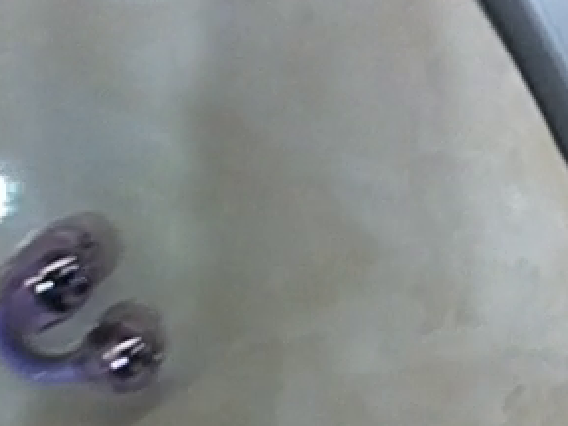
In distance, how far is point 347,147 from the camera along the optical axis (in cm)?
11.6

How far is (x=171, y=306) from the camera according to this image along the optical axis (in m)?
0.11

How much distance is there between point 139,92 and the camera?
0.352ft

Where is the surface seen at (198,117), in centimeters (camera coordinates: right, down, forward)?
(-1.4, -1.6, 11.0)

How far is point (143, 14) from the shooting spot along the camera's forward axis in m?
0.11

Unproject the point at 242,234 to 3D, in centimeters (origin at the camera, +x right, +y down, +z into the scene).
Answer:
(-0.7, 0.4, 11.4)

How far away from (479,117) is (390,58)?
0.066ft

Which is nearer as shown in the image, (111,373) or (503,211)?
(111,373)

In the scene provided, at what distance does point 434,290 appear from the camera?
0.404 ft

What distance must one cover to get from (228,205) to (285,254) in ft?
0.04

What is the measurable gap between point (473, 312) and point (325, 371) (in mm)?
31

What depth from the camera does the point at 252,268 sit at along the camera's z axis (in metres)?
0.12

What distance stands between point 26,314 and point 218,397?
1.53 inches

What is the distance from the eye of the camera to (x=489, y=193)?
0.403 ft

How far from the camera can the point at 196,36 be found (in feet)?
0.35

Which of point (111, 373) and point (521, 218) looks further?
point (521, 218)

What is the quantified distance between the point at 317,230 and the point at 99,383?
46 millimetres

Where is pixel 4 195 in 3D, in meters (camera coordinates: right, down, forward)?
(-0.046, -0.004, 0.104)

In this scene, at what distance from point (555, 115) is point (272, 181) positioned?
57 millimetres

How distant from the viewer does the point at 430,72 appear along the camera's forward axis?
0.12 m
